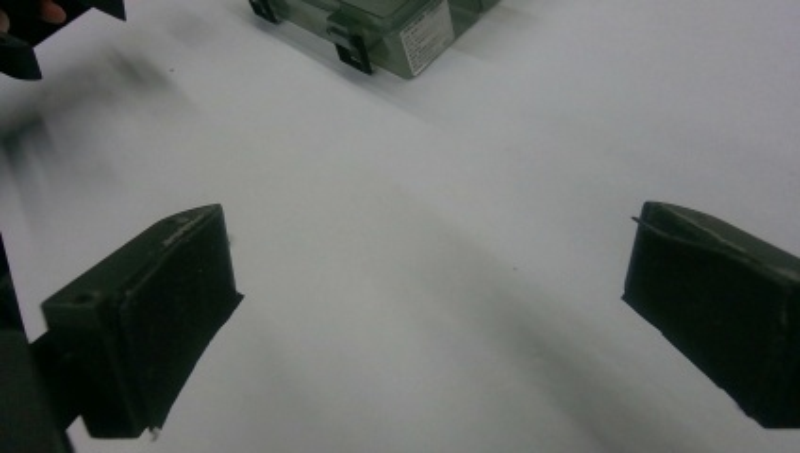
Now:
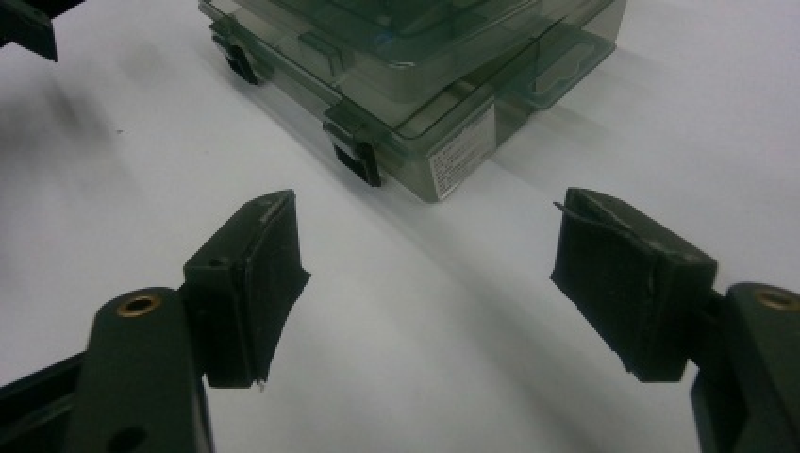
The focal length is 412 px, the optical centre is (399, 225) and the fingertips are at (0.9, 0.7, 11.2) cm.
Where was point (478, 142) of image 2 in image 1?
[438, 29]
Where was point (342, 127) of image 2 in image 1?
[339, 24]
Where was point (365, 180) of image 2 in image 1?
[360, 70]
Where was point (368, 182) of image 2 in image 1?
[363, 70]
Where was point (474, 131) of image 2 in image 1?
[434, 18]
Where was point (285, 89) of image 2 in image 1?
[299, 22]
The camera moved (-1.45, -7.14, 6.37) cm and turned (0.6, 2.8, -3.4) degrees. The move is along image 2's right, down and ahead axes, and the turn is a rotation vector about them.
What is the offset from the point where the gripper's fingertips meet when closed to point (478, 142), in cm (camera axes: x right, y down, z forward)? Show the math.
In image 1: (438, 29)
Lens distortion: small
Without the rotation = (438, 29) rotated by (-0.6, -2.8, 3.4) degrees = (429, 37)
Parallax in y = 37 - 142 = -105 px
Pixels from centre = 37 - 225 = -188 px
Depth = (focal length * move down - pixels from centre * move ahead) / parallax = (412 * (-7.14) - (-188) * 6.37) / (-105) = (-2941.68 - (-1197.56)) / (-105) = -1744.12 / (-105) = 16.6 cm
Right of the camera = (x - centre x) * depth / focal length = (478 - 399) * 16.6 / 412 = 3.2 cm
Down from the camera = (y - centre y) * depth / focal length = (142 - 225) * 16.6 / 412 = -3.3 cm
Offset = (right, down, depth) - fingertips = (3.2, -3.3, 16.6) - (0.9, 0.7, 11.2) = (2.3, -4.0, 5.4) cm
Is that point where the fingertips would close? no
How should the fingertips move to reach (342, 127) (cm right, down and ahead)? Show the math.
In image 1: (339, 24)
Lens distortion: small
Without the rotation = (339, 24) rotated by (-0.6, -2.8, 3.4) degrees = (331, 24)
Parallax in y = 24 - 127 = -103 px
Pixels from centre = 24 - 225 = -201 px
Depth = (focal length * move down - pixels from centre * move ahead) / parallax = (412 * (-7.14) - (-201) * 6.37) / (-103) = (-2941.68 - (-1280.37)) / (-103) = -1661.31 / (-103) = 16.1 cm
Right of the camera = (x - centre x) * depth / focal length = (342 - 399) * 16.1 / 412 = -2.2 cm
Down from the camera = (y - centre y) * depth / focal length = (127 - 225) * 16.1 / 412 = -3.8 cm
Offset = (right, down, depth) - fingertips = (-2.2, -3.8, 16.1) - (0.9, 0.7, 11.2) = (-3.1, -4.5, 4.9) cm
Is that point where the fingertips would close? no
